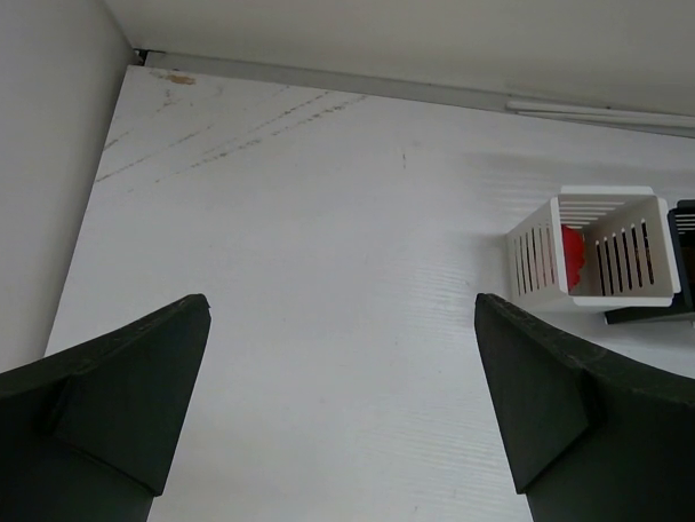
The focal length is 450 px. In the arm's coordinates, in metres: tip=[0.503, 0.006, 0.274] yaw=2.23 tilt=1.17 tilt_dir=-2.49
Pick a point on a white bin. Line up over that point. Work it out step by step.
White bin: at (629, 270)
Spot straight below the gripper: (343, 352)
Gap right in the picture ≈ 0.227 m
Gap up in the picture ≈ 0.058 m
Picture right, in the arm's axes = (cos(yaw), sin(yaw)) = (cos(2.23), sin(2.23)) = (-0.612, 0.790)
Picture up, in the arm's axes = (-sin(yaw), cos(yaw)) = (-0.790, -0.612)
Move = gap right · picture right + gap up · picture up = 0.227 · (-0.612, 0.790) + 0.058 · (-0.790, -0.612) = (-0.185, 0.144) m
Goal = tip + move = (0.503, 0.006) + (-0.185, 0.144) = (0.318, 0.150) m
Distance to move = √((-0.185)² + 0.144²) = 0.234 m
Lined up already (within 0.02 m)? 0.234 ≥ 0.02, so no
